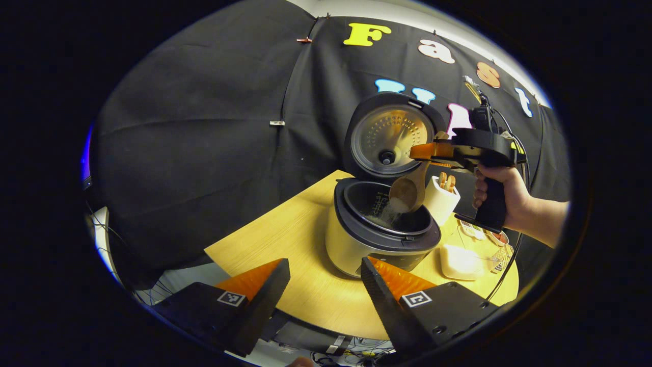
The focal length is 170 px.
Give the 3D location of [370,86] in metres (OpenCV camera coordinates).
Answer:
(0.246, -0.625, 0.712)

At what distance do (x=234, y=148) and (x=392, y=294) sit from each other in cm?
80.3

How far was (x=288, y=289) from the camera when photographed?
9.52 inches

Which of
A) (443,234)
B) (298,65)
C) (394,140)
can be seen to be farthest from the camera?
(298,65)

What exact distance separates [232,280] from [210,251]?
26.9 centimetres

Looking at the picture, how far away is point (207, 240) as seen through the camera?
644 mm

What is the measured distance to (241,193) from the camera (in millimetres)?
802

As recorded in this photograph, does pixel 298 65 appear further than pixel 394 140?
Yes

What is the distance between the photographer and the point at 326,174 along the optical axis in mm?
961

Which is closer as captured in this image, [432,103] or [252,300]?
[252,300]

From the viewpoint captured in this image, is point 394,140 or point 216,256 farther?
point 394,140

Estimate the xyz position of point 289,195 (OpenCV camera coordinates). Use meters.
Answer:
(-0.231, 0.065, 1.020)

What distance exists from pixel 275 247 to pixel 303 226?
114mm

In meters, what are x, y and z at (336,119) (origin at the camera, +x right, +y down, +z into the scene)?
(0.058, -0.418, 0.817)

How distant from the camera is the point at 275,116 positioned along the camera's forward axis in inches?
31.75

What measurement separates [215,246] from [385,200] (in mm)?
450

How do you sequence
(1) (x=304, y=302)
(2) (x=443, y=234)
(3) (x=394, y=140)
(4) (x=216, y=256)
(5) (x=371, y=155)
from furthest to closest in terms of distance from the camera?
(2) (x=443, y=234)
(5) (x=371, y=155)
(3) (x=394, y=140)
(4) (x=216, y=256)
(1) (x=304, y=302)

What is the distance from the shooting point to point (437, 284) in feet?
0.884

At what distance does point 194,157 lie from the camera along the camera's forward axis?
1.610ft

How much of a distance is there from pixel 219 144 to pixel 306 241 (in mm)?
588

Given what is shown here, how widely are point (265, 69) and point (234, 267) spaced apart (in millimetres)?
921

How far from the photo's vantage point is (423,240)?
0.770ft

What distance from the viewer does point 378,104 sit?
273 mm
